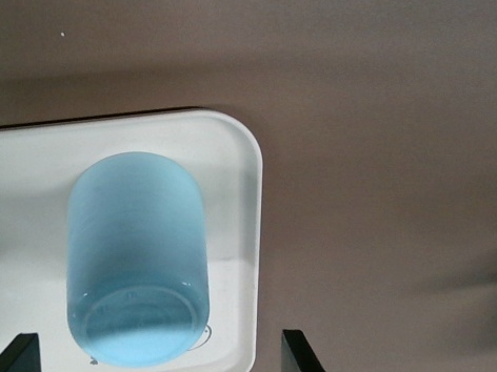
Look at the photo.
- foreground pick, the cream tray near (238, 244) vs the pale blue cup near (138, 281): pale blue cup
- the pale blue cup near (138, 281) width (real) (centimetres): 5.9
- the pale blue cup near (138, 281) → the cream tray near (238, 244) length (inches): 4.8
